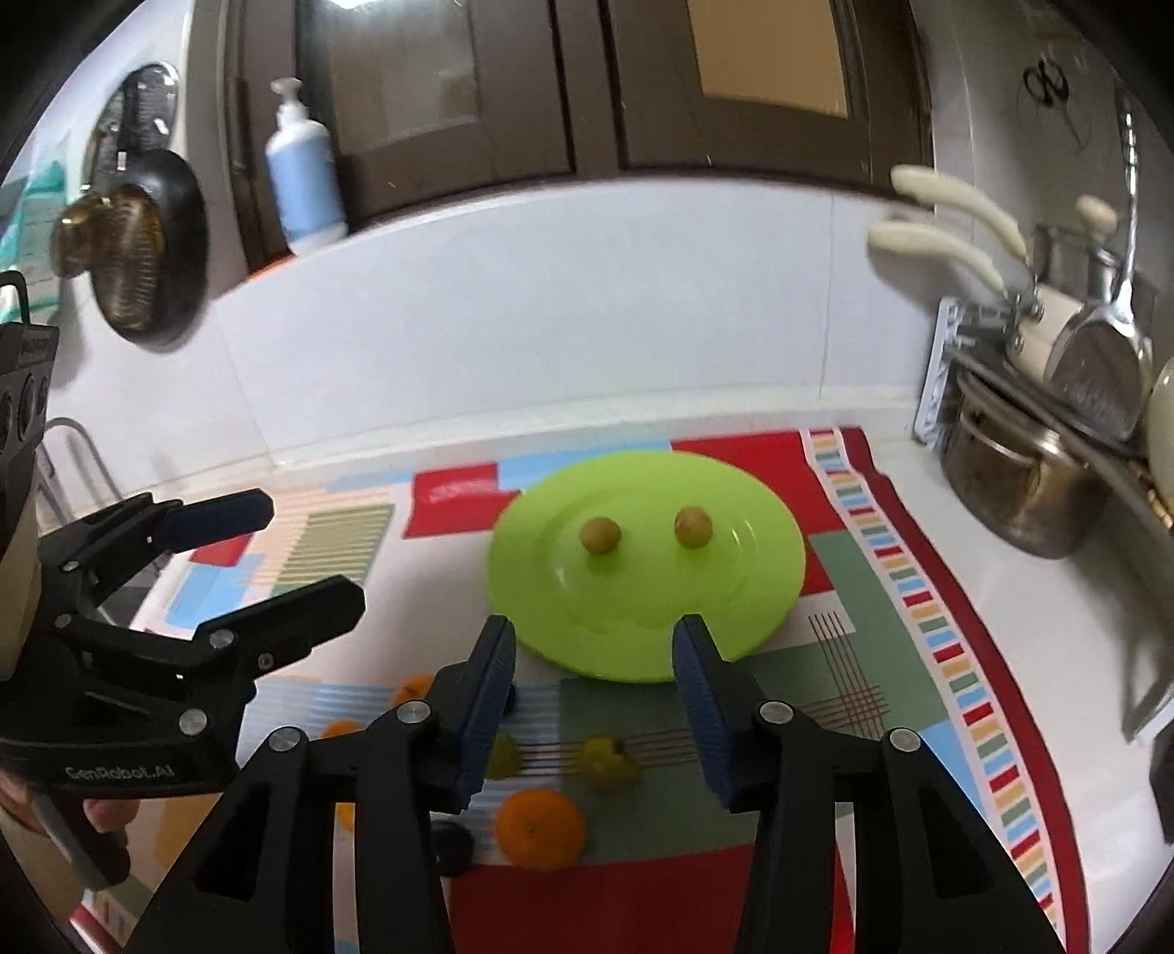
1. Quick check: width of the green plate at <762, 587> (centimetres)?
21.3 cm
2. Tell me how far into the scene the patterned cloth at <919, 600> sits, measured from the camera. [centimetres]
25.2 cm
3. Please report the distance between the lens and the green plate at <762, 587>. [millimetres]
267 mm
